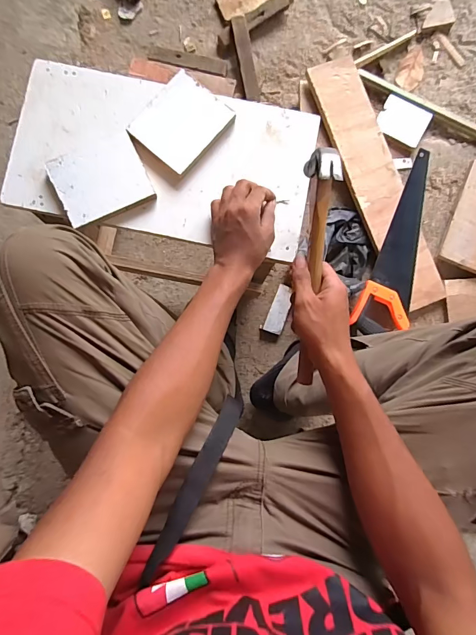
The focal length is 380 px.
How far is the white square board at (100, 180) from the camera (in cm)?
52.6
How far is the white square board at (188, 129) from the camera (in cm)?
53.5
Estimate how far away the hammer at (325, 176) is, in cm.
46.9
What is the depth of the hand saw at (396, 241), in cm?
77.7
